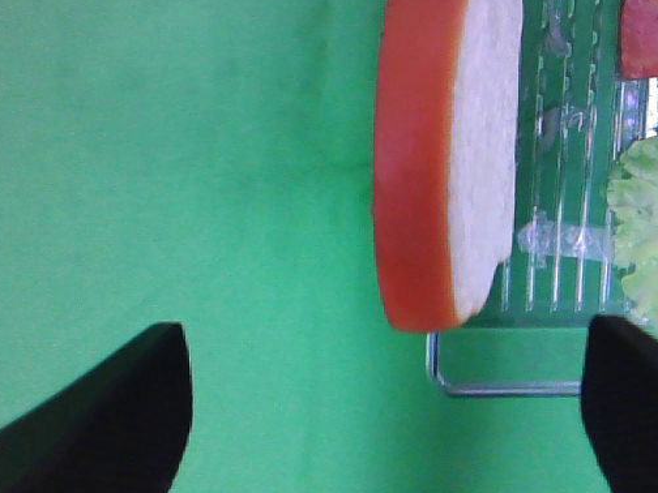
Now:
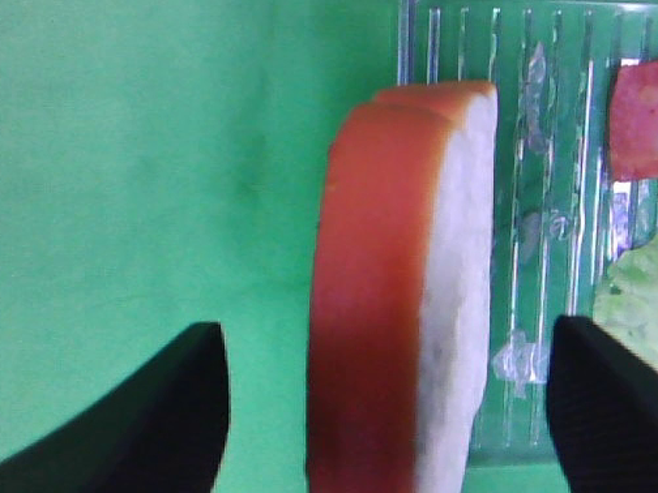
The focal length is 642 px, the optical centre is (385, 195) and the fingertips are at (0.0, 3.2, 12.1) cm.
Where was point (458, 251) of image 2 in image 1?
[484, 81]
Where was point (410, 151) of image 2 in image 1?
out of view
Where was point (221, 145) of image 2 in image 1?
[290, 49]
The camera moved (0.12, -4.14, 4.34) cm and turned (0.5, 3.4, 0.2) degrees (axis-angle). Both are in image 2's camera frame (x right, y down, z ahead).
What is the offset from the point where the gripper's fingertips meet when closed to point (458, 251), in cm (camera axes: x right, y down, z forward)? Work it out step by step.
In image 1: (484, 81)
Lens distortion: small
With the camera's turn undone = (484, 81) rotated by (-0.5, -3.4, -0.2) degrees = (445, 87)
Disparity in y = 87 − 251 = -164 px
Pixels from centre = 87 − 195 = -108 px
Depth = (focal length × move down − pixels from centre × move ahead) / disparity = (642 × (-4.14) − (-108) × 4.34) / (-164) = (-2657.88 − (-468.72)) / (-164) = -2189.16 / (-164) = 13.3 cm
Right of the camera = (x − centre x) × depth / focal length = (458 − 385) × 13.3 / 642 = 1.5 cm
Down from the camera = (y − centre y) × depth / focal length = (251 − 195) × 13.3 / 642 = 1.2 cm
From the fingertips = (right, down, depth) − fingertips = (1.5, 1.2, 13.3) − (0.0, 3.2, 12.1) = (1.5, -2.0, 1.2) cm
Would closing now pinch that exact spot? no
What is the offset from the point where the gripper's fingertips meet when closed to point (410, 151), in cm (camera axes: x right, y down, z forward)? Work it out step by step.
In image 1: out of view, so can't triangulate
Depth by eye ≈ 10.7 cm
Right of the camera = (x − centre x) × depth / focal length = (410 − 385) × 10.7 / 642 = 0.4 cm
Down from the camera = (y − centre y) × depth / focal length = (151 − 195) × 10.7 / 642 = -0.7 cm
From the fingertips = (right, down, depth) − fingertips = (0.4, -0.7, 10.7) − (0.0, 3.2, 12.1) = (0.4, -3.9, -1.4) cm
Would closing now pinch that exact spot? no
